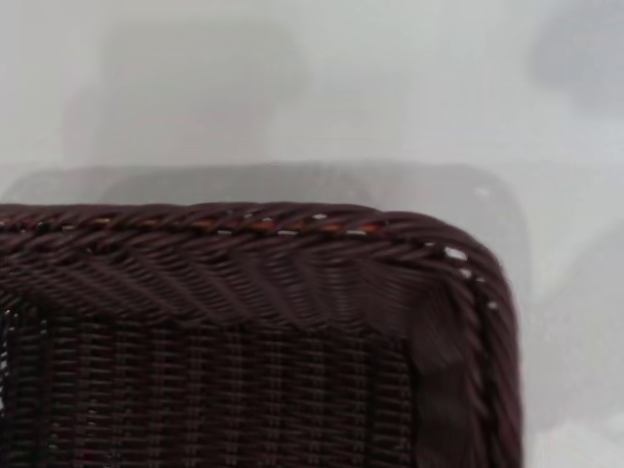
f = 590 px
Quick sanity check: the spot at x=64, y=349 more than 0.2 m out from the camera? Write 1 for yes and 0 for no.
1
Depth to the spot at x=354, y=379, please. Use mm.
It's about 297 mm away.
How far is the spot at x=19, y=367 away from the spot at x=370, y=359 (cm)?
18.8 cm or so.
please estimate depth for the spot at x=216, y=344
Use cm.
Looks like 30.7 cm.
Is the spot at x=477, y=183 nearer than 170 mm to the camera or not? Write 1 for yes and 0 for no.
0
